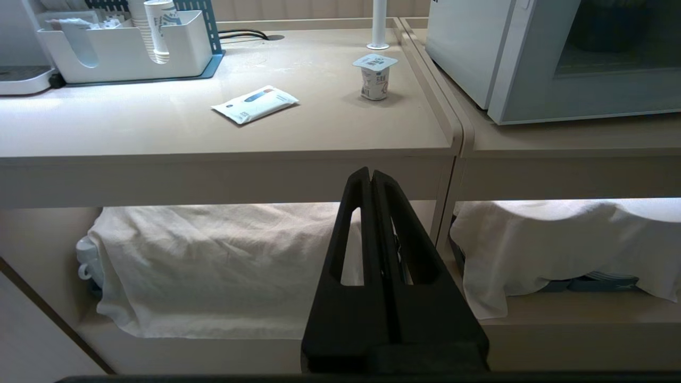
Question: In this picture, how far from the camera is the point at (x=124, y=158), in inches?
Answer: 19.5 inches

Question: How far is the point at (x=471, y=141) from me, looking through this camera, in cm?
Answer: 48.2 centimetres

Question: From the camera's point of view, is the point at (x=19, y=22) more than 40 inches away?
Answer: No

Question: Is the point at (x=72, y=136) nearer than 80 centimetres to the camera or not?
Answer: Yes

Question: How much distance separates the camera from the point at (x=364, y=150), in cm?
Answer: 49.1 centimetres

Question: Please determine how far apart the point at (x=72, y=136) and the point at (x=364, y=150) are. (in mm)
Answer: 457 millimetres

